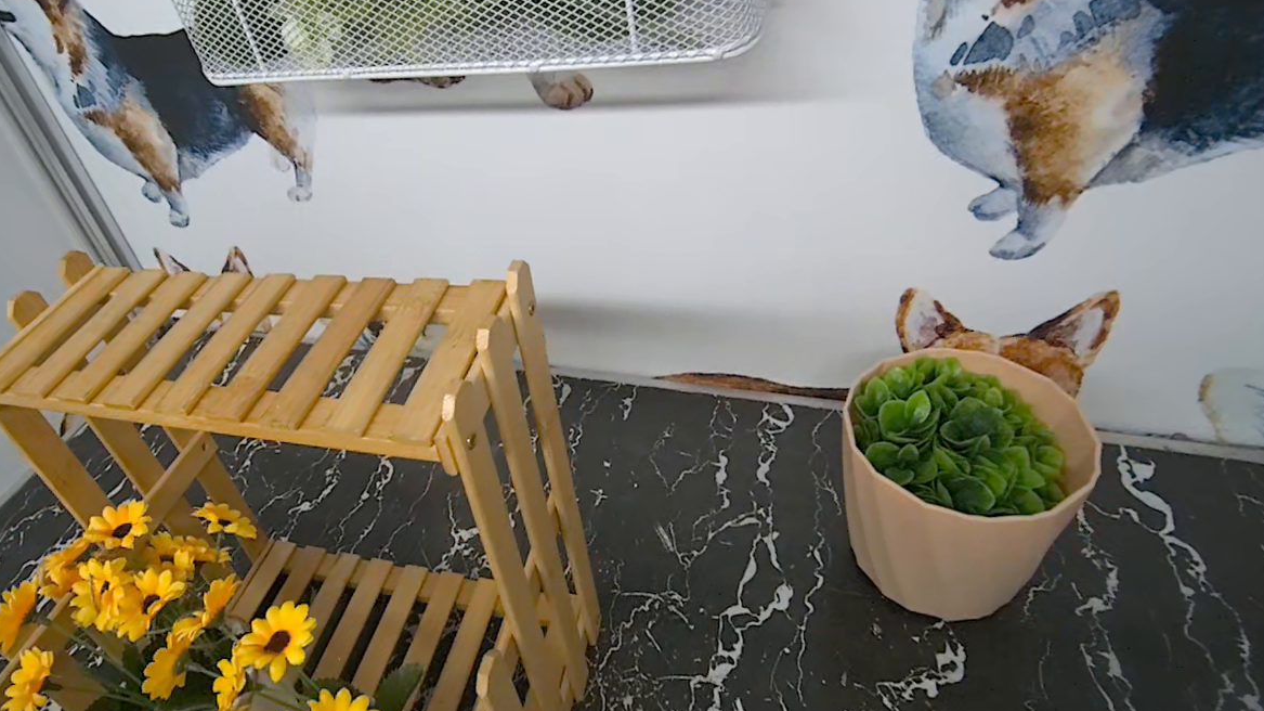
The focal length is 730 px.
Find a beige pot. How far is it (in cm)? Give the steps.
Pixel: (949, 563)
Edge pixels: (871, 578), (1024, 368)
Size in pixels = sqrt((1024 - 871)^2 + (578 - 368)^2) = 260 px
Actual size ≈ 16.0 cm
Depth = focal length * actual size / size in pixels = 730 * 16.0 / 260 = 44.9 cm
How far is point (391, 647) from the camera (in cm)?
52.2
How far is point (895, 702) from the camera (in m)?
0.453
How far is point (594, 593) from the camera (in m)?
0.500
